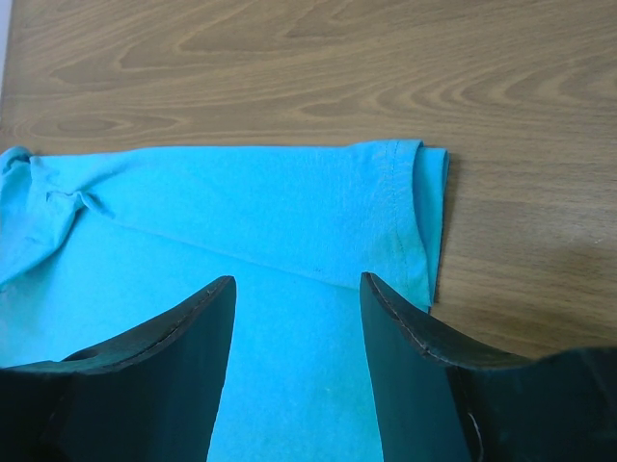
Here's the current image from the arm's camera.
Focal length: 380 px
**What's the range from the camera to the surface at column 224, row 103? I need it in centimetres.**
31.7 cm from the camera.

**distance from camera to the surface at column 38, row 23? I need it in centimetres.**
The depth is 56.6 cm.

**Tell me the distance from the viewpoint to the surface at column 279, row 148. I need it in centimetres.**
Roughly 27.0 cm from the viewpoint.

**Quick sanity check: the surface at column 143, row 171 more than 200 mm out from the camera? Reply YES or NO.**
YES

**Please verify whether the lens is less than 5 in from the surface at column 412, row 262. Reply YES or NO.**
NO

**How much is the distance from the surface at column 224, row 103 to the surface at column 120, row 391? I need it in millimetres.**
Around 292 mm.

